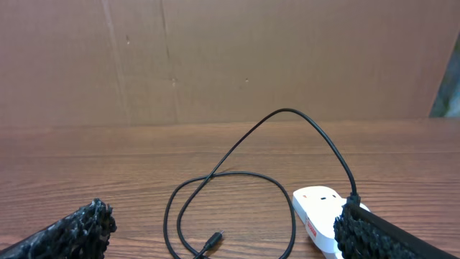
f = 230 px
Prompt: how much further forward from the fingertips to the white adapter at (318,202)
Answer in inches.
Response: ~7 inches

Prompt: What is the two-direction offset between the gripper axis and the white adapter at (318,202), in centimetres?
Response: right 12 centimetres / down 15 centimetres

